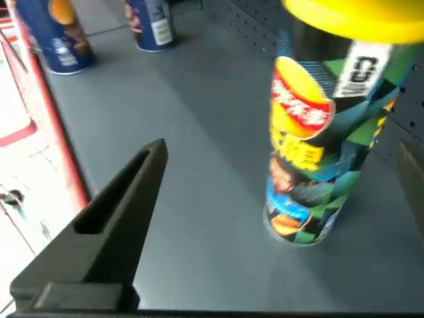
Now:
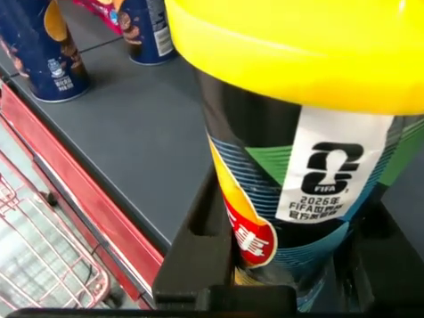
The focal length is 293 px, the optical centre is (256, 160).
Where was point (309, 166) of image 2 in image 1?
moved
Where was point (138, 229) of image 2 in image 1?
[80, 187]
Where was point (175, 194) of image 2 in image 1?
[117, 165]
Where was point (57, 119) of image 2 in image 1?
[56, 89]
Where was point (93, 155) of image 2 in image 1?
[71, 122]
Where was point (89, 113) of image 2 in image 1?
[82, 87]
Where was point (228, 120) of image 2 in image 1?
on the gripper
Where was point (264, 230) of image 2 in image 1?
on the gripper
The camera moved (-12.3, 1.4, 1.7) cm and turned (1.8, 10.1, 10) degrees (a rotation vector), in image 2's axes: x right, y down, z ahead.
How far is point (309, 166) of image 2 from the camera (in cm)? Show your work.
Same point in image 1: it moved, so can't triangulate
Depth ≈ 5.3 cm
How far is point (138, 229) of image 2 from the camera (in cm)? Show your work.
Same point in image 1: (80, 187)
Lens distortion: small
Corrected for the turn = (80, 187) rotated by (-1.8, -10.1, -10) degrees = (9, 240)
Disparity in x = 9 − 138 = -129 px
Pixels from centre = 9 − 256 = -247 px
Depth = (focal length × move right − pixels from centre × move ahead) / disparity = (293 × (-12.3) − (-247) × 1.7) / (-129) = (-3603.9 − (-419.9)) / (-129) = -3184 / (-129) = 24.7 cm
